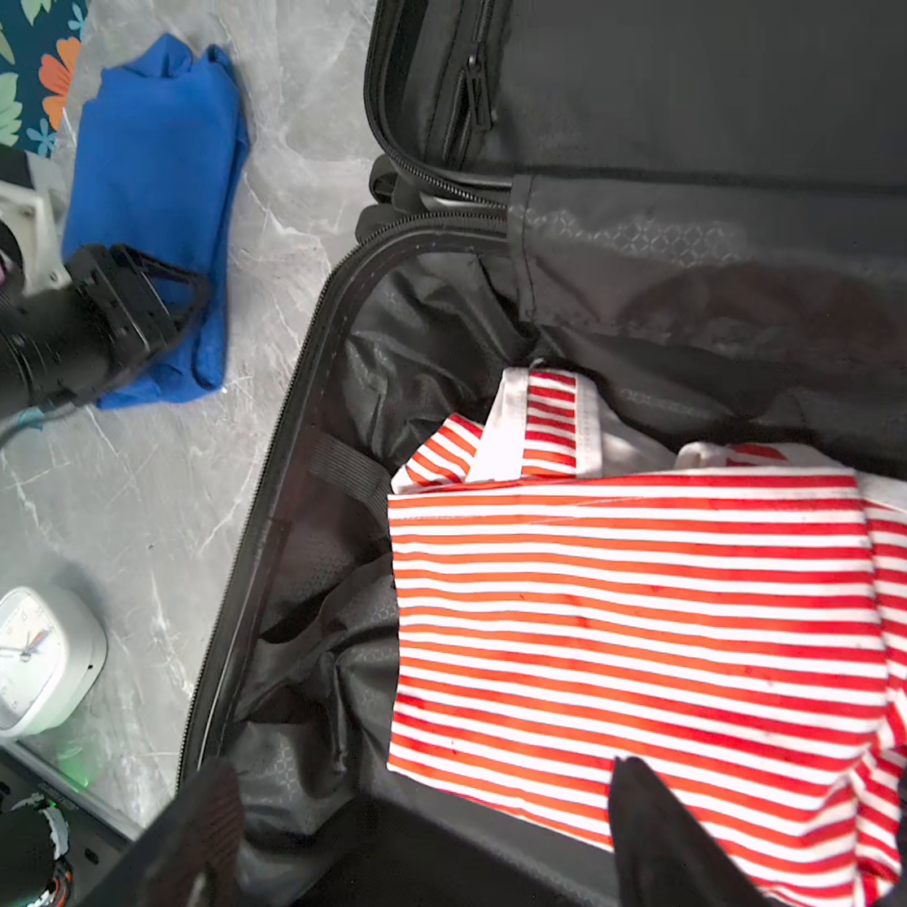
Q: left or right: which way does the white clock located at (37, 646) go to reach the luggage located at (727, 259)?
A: Right.
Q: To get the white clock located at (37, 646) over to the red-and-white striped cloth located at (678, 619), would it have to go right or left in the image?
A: Right.
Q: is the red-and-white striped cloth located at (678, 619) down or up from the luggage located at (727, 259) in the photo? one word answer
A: Down.
